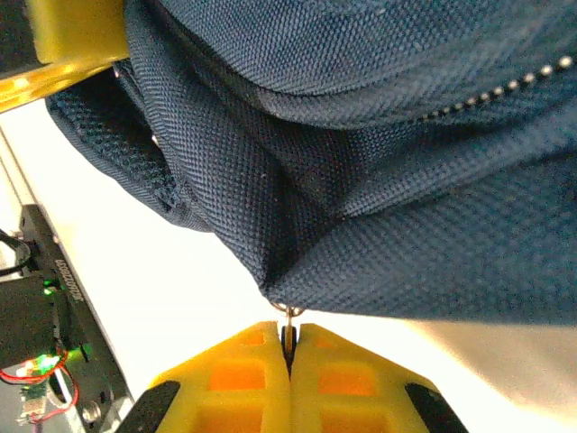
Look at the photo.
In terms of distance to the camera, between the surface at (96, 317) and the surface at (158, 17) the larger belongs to the surface at (96, 317).
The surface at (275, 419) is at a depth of 5.3 cm.
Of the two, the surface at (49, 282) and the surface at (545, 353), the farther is the surface at (49, 282).
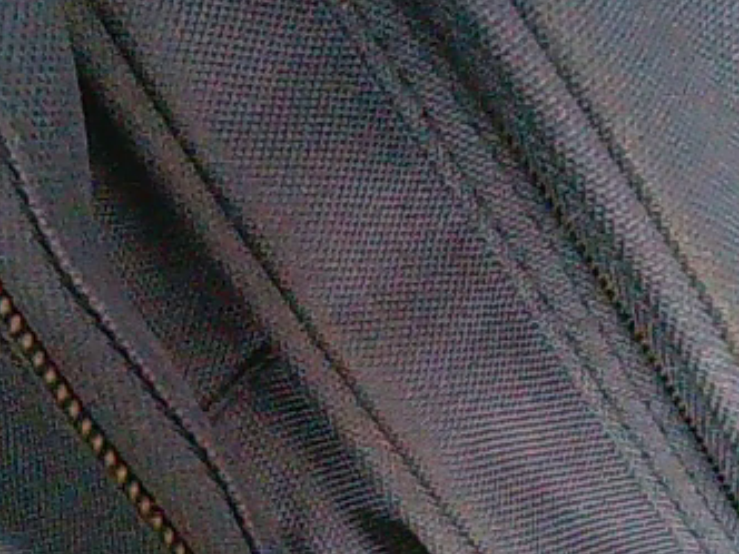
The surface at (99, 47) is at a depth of 7.5 cm.
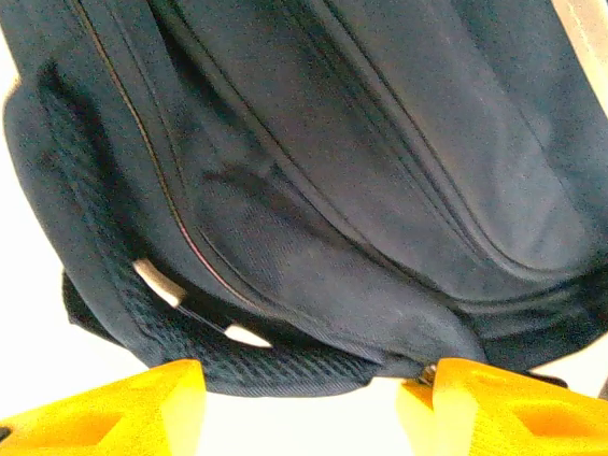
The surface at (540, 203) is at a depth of 13.8 cm.
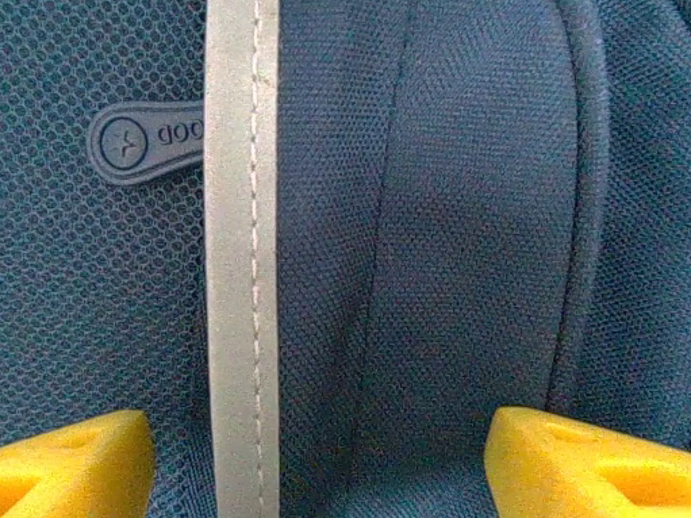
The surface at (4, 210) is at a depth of 8.6 cm.
